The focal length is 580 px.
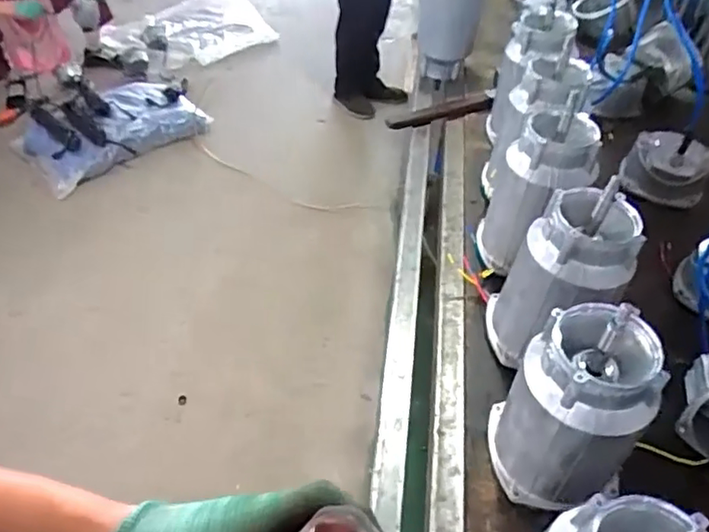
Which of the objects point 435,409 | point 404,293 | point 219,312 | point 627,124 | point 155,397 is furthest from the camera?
point 219,312

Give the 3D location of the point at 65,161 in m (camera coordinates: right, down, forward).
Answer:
(-1.215, -0.439, 2.395)

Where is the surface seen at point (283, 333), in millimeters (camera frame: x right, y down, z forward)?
(-228, 216, 1853)

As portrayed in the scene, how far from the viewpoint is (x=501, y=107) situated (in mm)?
1072

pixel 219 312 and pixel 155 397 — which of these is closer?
pixel 155 397

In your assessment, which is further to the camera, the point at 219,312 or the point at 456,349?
the point at 219,312

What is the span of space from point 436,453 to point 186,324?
1.462 m

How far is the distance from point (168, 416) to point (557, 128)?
1329mm

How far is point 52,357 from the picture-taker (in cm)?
202.1

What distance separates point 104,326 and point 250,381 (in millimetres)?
653

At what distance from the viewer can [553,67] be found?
0.874 metres

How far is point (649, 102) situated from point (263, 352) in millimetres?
1234

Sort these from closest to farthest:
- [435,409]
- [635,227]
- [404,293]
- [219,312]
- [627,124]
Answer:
1. [635,227]
2. [435,409]
3. [404,293]
4. [627,124]
5. [219,312]

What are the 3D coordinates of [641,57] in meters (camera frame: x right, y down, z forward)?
(0.556, -0.404, 1.152)

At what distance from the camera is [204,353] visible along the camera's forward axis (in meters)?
1.871

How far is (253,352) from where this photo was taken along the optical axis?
181.3cm

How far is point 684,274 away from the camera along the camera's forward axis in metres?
0.848

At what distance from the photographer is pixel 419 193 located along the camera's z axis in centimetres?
101.5

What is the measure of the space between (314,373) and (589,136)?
3.719 ft

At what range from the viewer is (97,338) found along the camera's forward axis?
2.015 metres

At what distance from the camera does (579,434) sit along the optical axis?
1.714ft

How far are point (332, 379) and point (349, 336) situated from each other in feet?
0.459

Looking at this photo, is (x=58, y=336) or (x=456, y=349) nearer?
(x=456, y=349)
